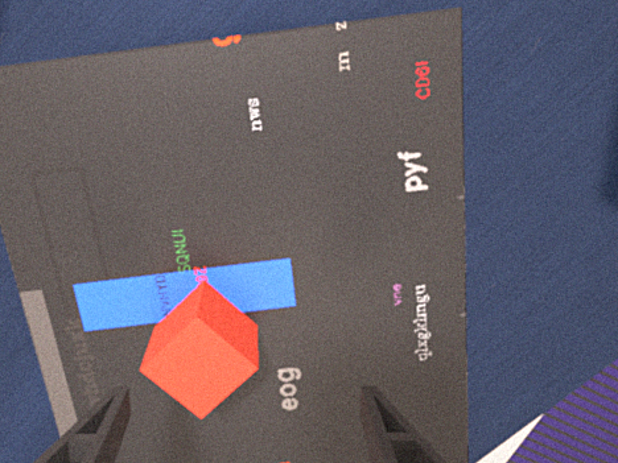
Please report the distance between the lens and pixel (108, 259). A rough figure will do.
Its depth is about 176 millimetres.
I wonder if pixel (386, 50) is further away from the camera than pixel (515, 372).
No.
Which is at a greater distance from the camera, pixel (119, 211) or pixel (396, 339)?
Pixel (396, 339).
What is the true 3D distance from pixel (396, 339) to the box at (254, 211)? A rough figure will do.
About 71 millimetres, straight-line.
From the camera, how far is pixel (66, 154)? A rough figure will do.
Approximately 163 millimetres.
